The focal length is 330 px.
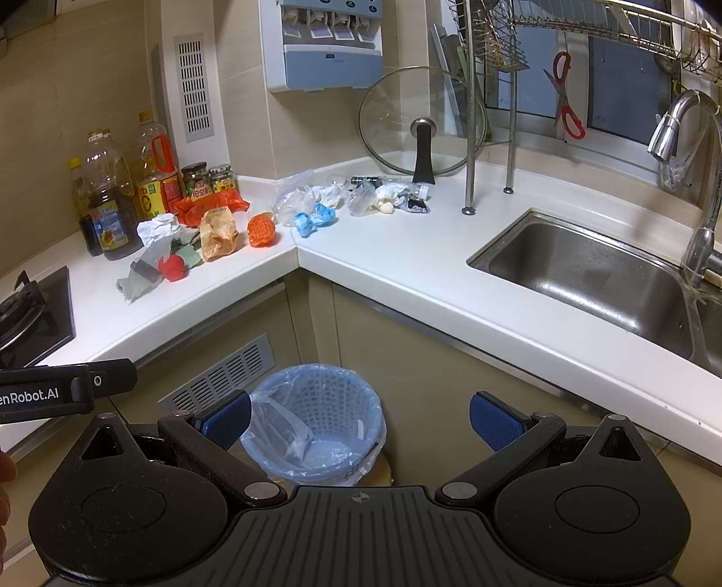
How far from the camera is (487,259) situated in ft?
1.614

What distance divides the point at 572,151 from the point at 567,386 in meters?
0.684

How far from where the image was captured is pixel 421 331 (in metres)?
0.438

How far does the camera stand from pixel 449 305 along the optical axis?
0.381 metres

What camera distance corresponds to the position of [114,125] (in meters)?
0.614

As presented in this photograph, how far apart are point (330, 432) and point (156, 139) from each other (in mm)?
770

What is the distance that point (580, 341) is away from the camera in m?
0.313

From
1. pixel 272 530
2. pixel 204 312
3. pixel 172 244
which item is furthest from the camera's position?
pixel 172 244

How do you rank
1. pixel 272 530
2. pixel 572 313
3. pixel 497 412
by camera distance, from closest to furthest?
pixel 272 530 < pixel 497 412 < pixel 572 313

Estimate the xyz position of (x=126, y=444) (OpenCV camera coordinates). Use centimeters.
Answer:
(-5.5, 3.1, 6.2)

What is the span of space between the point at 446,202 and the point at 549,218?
0.243 meters

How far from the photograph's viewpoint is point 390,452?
68.4cm

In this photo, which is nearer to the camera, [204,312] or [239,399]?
[239,399]

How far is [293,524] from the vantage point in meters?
0.047

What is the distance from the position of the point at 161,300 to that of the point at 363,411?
39.9 cm

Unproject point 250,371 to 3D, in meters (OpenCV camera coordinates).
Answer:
(-0.192, 0.108, 0.581)

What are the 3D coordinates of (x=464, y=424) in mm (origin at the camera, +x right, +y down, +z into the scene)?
(161, 169, 470)

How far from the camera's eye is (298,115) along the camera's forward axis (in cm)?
65.8

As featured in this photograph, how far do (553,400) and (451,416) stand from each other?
182 mm

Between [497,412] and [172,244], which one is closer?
[497,412]

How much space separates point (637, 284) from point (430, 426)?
0.552m

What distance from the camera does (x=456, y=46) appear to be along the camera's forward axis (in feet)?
2.252
